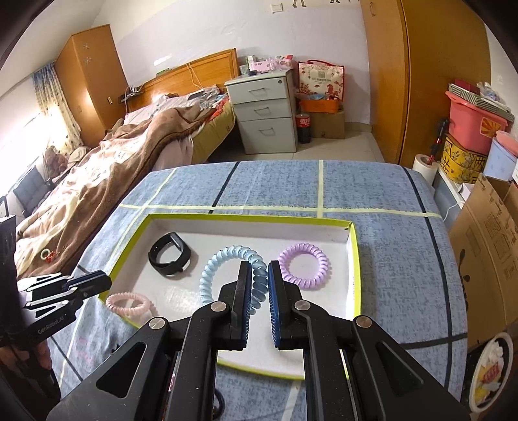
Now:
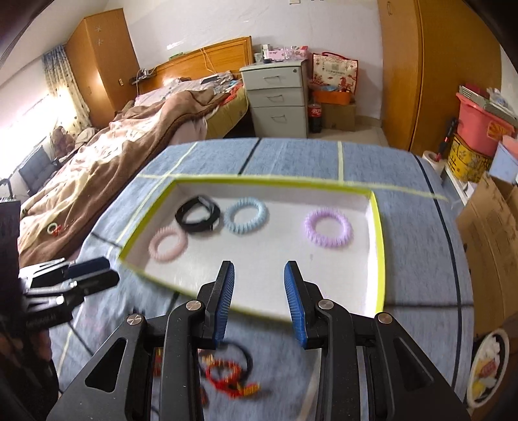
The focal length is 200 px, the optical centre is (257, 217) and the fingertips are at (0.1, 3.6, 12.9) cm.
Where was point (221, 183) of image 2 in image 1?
[194, 218]
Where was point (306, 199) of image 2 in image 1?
[281, 233]
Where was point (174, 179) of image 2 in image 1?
[149, 213]
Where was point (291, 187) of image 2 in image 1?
[265, 221]
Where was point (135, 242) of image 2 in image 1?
[114, 279]
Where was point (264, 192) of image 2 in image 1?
[237, 227]
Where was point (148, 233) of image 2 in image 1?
[125, 272]
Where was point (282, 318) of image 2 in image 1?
[251, 368]
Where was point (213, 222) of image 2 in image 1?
[183, 264]
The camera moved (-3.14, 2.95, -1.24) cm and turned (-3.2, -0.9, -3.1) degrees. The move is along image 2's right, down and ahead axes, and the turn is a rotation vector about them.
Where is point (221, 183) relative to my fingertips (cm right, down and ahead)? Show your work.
In image 1: (194, 218)
Lens distortion: too large to triangulate
Depth by eye ≈ 26.5 cm
Right of the camera ≈ -4.9 cm
Down from the camera ≈ -4.6 cm
From the fingertips = (right, down, depth) − fingertips = (-4.9, -4.6, 26.5) − (0.1, 3.6, 12.9) = (-5.0, -8.2, 13.6) cm
Between the fingers? no
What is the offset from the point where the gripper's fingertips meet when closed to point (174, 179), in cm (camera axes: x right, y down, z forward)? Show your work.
In image 1: (149, 213)
Lens distortion: too large to triangulate
Depth by eye ≈ 28.5 cm
Right of the camera ≈ -12.8 cm
Down from the camera ≈ -5.9 cm
From the fingertips = (right, down, depth) − fingertips = (-12.8, -5.9, 28.5) − (0.1, 3.6, 12.9) = (-12.9, -9.5, 15.6) cm
Between the fingers? no
